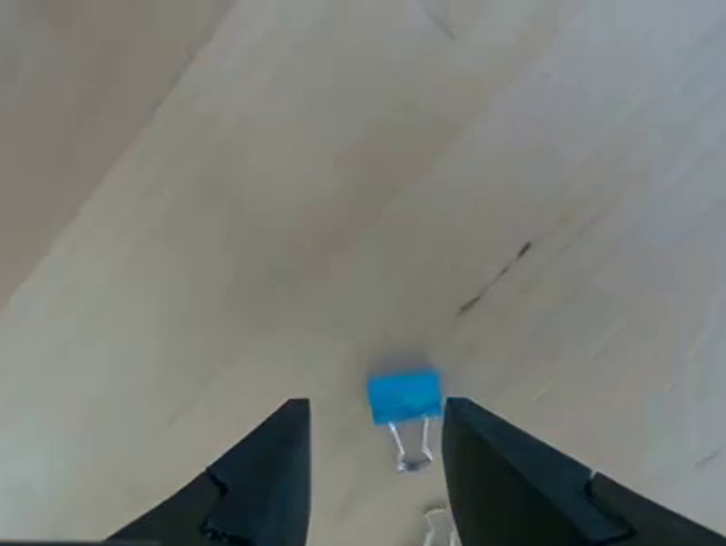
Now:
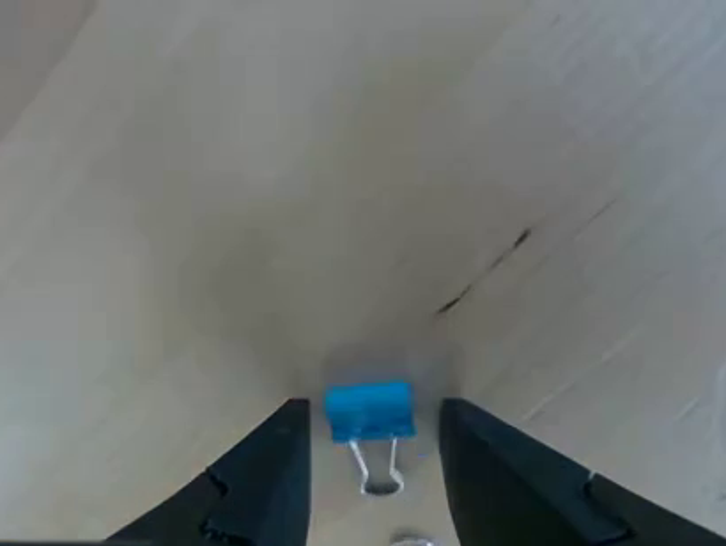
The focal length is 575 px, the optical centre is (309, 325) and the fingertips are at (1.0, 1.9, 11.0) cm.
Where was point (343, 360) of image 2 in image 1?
[379, 354]
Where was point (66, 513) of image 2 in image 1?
[132, 500]
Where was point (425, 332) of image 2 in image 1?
[448, 329]
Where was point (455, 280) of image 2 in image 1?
[470, 287]
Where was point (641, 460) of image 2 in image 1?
[627, 433]
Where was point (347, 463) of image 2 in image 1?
[386, 443]
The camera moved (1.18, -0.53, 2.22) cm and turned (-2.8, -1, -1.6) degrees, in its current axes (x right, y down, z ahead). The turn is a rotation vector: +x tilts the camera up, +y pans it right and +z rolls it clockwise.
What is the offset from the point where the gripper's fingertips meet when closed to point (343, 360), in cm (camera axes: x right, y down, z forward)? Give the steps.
In image 1: (379, 354)
Lens distortion: small
With the camera's turn undone = (379, 354) rotated by (2.8, 1, 1.6) degrees = (389, 328)
Shift in x = 389 - 343 = 46 px
Pixels from centre = 389 - 309 = 80 px
Depth = (focal length * move right - pixels from centre * move ahead) / shift = (575 * 1.18 - 80 * 2.22) / 46 = (678.5 - 177.6) / 46 = 500.9 / 46 = 10.9 cm
Right of the camera = (x - centre x) * depth / focal length = (343 - 309) * 10.9 / 575 = 0.6 cm
Down from the camera = (y - centre y) * depth / focal length = (360 - 325) * 10.9 / 575 = 0.7 cm
Offset = (right, down, depth) - fingertips = (0.6, 0.7, 10.9) - (1.0, 1.9, 11.0) = (-0.4, -1.2, -0.1) cm
If I closed now, would that point be between the fingertips? maybe
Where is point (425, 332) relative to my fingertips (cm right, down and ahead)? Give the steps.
In image 1: (448, 329)
Lens distortion: small
With the camera's turn undone = (448, 329) rotated by (2.8, 1, 1.6) degrees = (459, 305)
Shift in x = 459 - 425 = 34 px
Pixels from centre = 459 - 309 = 150 px
Depth = (focal length * move right - pixels from centre * move ahead) / shift = (575 * 1.18 - 150 * 2.22) / 34 = (678.5 - 333) / 34 = 345.5 / 34 = 10.2 cm
Right of the camera = (x - centre x) * depth / focal length = (425 - 309) * 10.2 / 575 = 2.1 cm
Down from the camera = (y - centre y) * depth / focal length = (332 - 325) * 10.2 / 575 = 0.1 cm
Offset = (right, down, depth) - fingertips = (2.1, 0.1, 10.2) - (1.0, 1.9, 11.0) = (1.1, -1.8, -0.8) cm
If I closed now, would that point be between the fingertips? no
